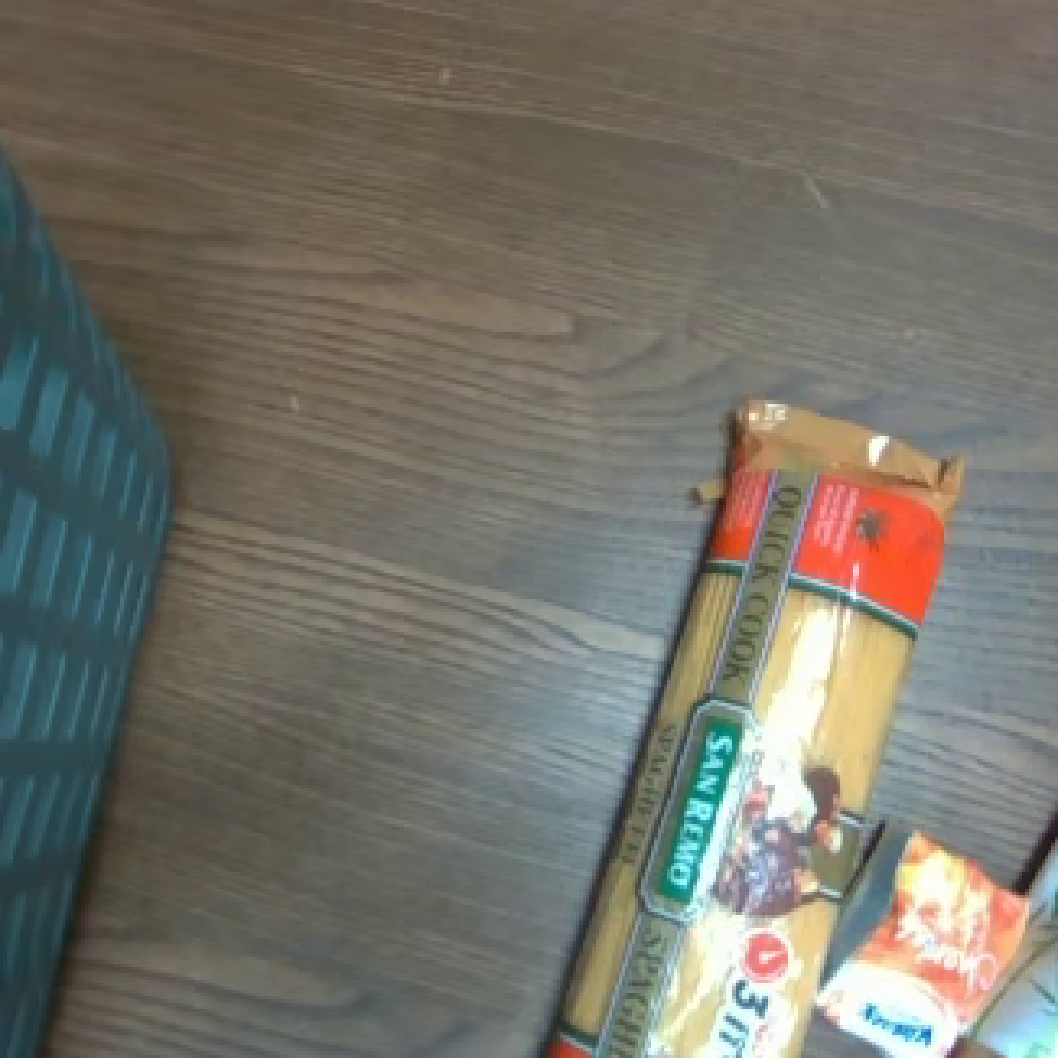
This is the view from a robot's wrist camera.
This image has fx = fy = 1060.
Input: How wide is the small orange packet, so I know how far to open the claw, in m?
Output: 0.056
Input: how far away is the long spaghetti pack located at <743, 835> from the camera in this shot
I need it in m.
Output: 0.373
Input: how far away is the small orange packet located at <932, 926> from the long spaghetti pack located at <743, 835>
I need it in m.
Output: 0.074
